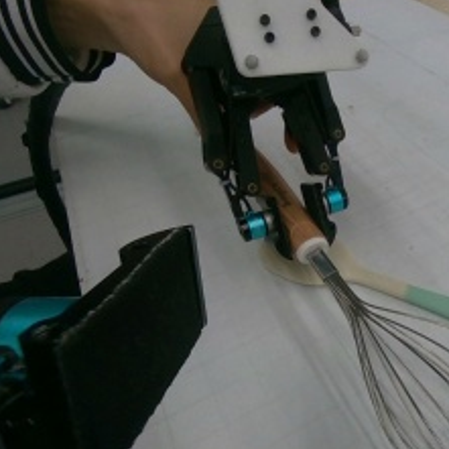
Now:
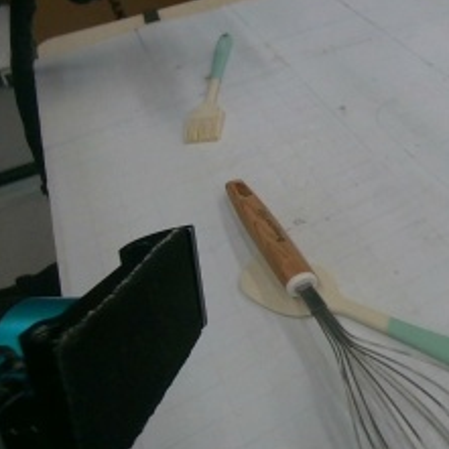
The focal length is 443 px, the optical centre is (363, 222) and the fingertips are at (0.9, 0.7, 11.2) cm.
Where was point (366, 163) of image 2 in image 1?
[376, 154]
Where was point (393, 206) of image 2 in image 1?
[404, 190]
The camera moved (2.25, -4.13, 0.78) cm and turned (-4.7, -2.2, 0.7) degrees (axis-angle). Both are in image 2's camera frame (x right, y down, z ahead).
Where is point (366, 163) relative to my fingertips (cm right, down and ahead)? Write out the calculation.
Match in image 1: (376, 154)
Lens distortion: small
Without the rotation = (376, 154) rotated by (4.7, 2.2, -0.7) degrees = (392, 116)
Disparity in y = 116 − 163 = -47 px
Pixels from centre = 116 − 222 = -106 px
Depth = (focal length × move down − pixels from centre × move ahead) / disparity = (443 × (-4.13) − (-106) × 0.78) / (-47) = (-1829.59 − (-82.68)) / (-47) = -1746.91 / (-47) = 37.2 cm
Right of the camera = (x − centre x) × depth / focal length = (366 − 363) × 37.2 / 443 = 0.3 cm
Down from the camera = (y − centre y) × depth / focal length = (163 − 222) × 37.2 / 443 = -5.0 cm
Offset = (right, down, depth) − fingertips = (0.3, -5.0, 37.2) − (0.9, 0.7, 11.2) = (-0.6, -5.7, 26.0) cm
Between the fingers? no
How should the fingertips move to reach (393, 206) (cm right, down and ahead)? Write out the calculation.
Match in image 1: (404, 190)
Lens distortion: small
Without the rotation = (404, 190) rotated by (4.7, 2.2, -0.7) degrees = (421, 152)
Disparity in y = 152 − 206 = -54 px
Pixels from centre = 152 − 222 = -70 px
Depth = (focal length × move down − pixels from centre × move ahead) / disparity = (443 × (-4.13) − (-70) × 0.78) / (-54) = (-1829.59 − (-54.6)) / (-54) = -1774.99 / (-54) = 32.9 cm
Right of the camera = (x − centre x) × depth / focal length = (393 − 363) × 32.9 / 443 = 2.2 cm
Down from the camera = (y − centre y) × depth / focal length = (206 − 222) × 32.9 / 443 = -1.2 cm
Offset = (right, down, depth) − fingertips = (2.2, -1.2, 32.9) − (0.9, 0.7, 11.2) = (1.3, -1.9, 21.7) cm
Between the fingers? no
